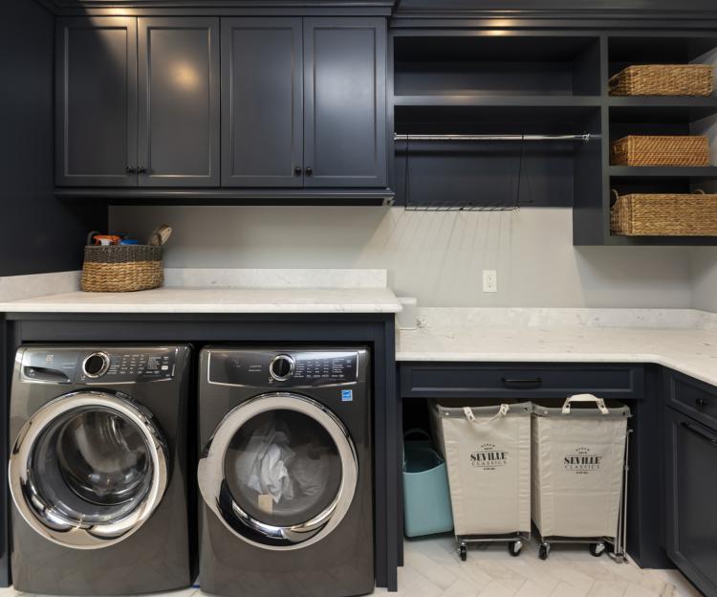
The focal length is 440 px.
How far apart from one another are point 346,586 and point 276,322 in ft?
3.17

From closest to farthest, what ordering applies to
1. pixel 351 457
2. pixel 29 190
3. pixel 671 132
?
pixel 351 457
pixel 29 190
pixel 671 132

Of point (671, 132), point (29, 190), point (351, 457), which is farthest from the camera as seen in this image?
point (671, 132)

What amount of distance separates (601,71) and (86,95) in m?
2.28

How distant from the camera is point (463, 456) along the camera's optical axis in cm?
173

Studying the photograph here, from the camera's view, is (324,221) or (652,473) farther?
(324,221)

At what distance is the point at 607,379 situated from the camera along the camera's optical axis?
5.48 ft

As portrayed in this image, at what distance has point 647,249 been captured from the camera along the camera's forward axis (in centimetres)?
229

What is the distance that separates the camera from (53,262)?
6.30 feet

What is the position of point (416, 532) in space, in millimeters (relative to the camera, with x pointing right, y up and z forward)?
(244, -984, 1849)

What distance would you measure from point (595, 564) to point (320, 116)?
2.15m

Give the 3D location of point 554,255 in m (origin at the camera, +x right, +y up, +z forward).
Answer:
(1.02, 0.22, 2.30)

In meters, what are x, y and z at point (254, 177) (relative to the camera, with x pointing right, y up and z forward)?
(-0.46, 0.53, 1.93)

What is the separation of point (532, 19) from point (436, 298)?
4.39 feet

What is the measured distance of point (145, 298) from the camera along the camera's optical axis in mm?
1705

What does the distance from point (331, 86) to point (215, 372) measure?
1.30m

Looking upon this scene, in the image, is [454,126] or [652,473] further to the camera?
[454,126]

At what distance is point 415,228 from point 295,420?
1.21 m

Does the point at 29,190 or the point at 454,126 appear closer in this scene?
the point at 29,190

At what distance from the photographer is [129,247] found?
1979 mm

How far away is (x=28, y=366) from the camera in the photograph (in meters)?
1.53

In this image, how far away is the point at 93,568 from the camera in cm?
156

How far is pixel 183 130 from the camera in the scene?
1924mm
